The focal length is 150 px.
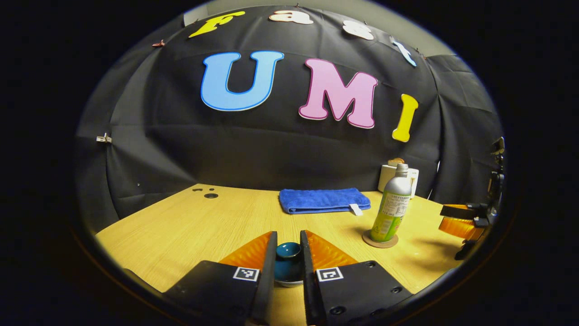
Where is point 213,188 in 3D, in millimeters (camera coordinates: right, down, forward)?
(-365, 113, 597)

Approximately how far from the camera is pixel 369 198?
61.5cm

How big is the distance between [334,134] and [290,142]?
19.7 centimetres

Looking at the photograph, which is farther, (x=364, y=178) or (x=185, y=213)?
(x=364, y=178)

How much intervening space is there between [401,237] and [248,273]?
1.222 feet

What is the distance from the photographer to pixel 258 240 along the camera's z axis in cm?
11.6

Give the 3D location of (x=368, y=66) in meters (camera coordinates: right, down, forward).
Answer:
(0.408, -0.612, 0.523)

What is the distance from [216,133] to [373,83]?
79.2 cm

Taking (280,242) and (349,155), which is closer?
(280,242)

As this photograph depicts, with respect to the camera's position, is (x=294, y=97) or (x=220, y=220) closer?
(x=220, y=220)

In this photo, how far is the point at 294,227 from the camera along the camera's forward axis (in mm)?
332

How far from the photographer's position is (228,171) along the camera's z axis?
59.2 centimetres

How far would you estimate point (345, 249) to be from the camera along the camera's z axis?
23.3 centimetres

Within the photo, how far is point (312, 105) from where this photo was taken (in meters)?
0.552

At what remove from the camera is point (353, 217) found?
39.9 centimetres

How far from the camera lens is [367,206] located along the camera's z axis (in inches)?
18.86

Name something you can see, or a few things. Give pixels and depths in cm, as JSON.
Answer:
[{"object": "pale wood-grain table", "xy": [181, 231], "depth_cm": 21.8}, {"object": "teacup lid", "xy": [288, 265], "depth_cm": 9.5}]

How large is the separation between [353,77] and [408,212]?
2.335ft
